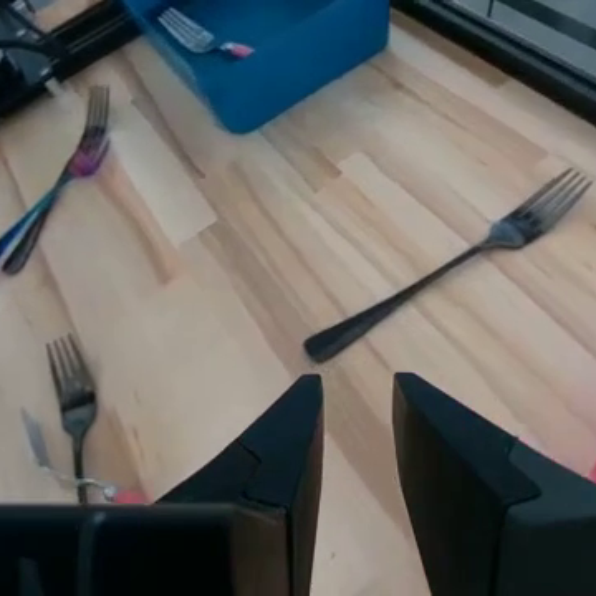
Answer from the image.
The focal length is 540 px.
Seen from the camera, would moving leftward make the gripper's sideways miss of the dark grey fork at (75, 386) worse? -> no
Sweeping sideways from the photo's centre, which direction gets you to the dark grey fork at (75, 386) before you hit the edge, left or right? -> left
